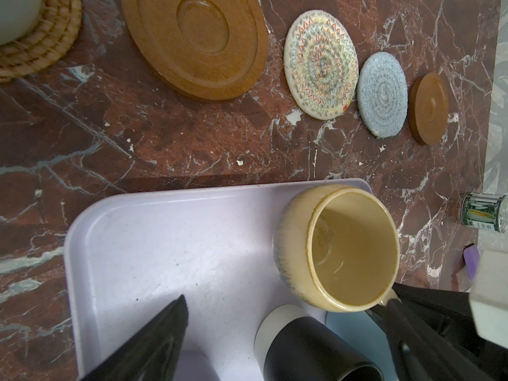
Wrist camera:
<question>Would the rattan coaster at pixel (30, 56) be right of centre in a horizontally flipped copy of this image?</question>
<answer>yes</answer>
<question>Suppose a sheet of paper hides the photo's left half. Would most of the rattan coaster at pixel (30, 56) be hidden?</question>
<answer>yes</answer>
